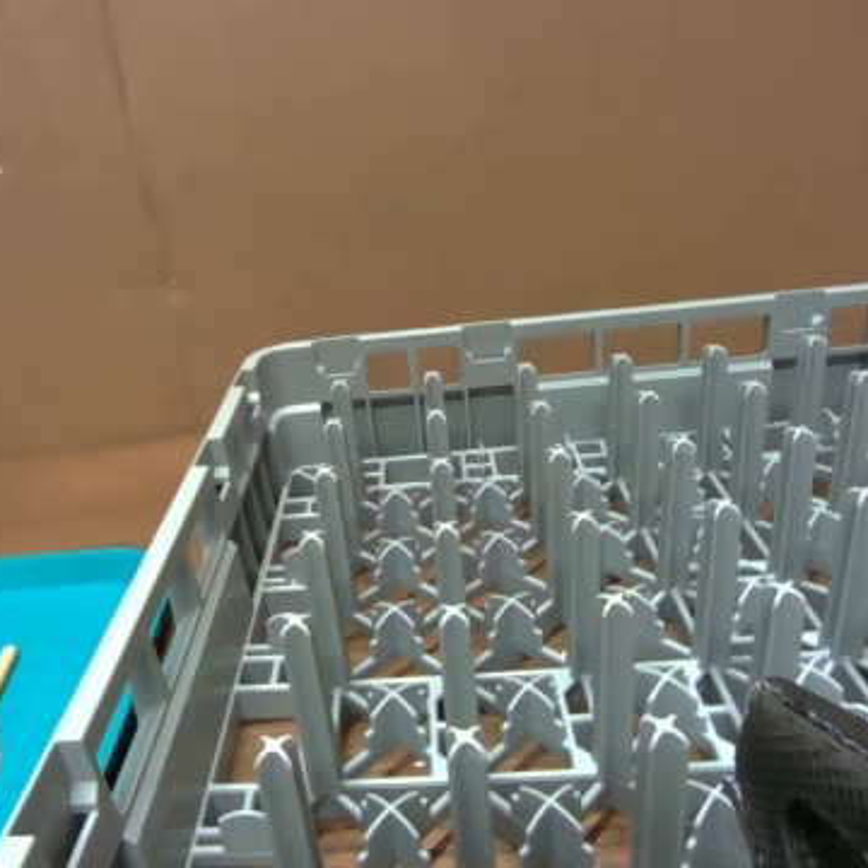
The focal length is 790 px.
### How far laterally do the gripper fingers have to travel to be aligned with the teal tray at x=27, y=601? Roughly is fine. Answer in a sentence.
The sideways correction needed to align the end effector with the teal tray is 19 cm to the left.

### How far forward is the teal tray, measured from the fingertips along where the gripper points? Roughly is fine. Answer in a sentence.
Counting only the direction the gripper points, the teal tray is ahead of the jaw tips by 29 cm.

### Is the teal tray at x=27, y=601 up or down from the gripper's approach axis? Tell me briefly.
It's down in the gripper's frame.

